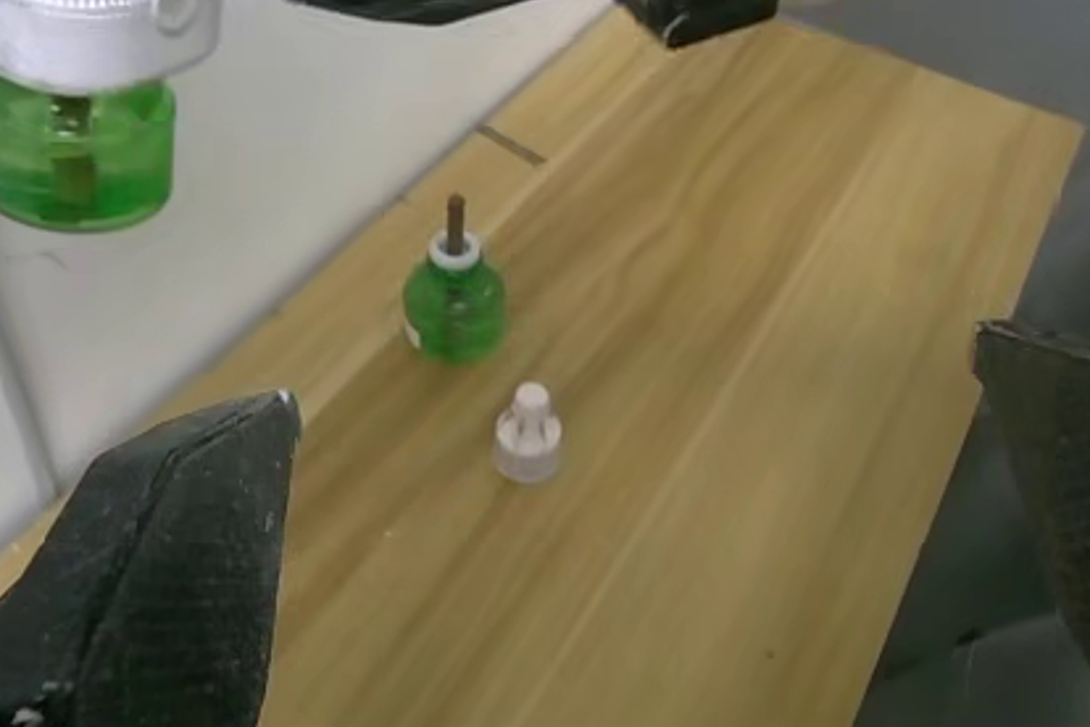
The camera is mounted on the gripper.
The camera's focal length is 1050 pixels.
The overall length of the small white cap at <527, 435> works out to 4 centimeters.
